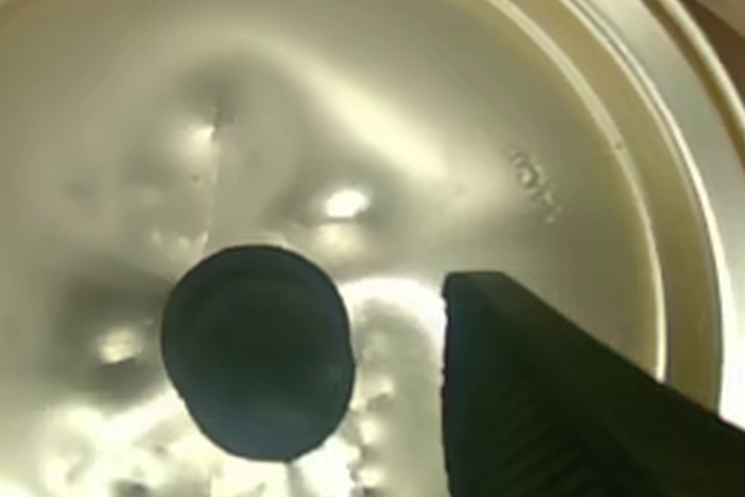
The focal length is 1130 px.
(1) Find the distance between the lid and the camera. [centimeters] Round it.
Solution: ~17 centimeters.
(2) Would a 6 centimeters slot accommodate the knob widthwise? Yes or no?
Solution: Yes.
(3) Distance, the knob at (258, 353) to the lid at (30, 174)? [centimeters] Round it.
Solution: ~5 centimeters.
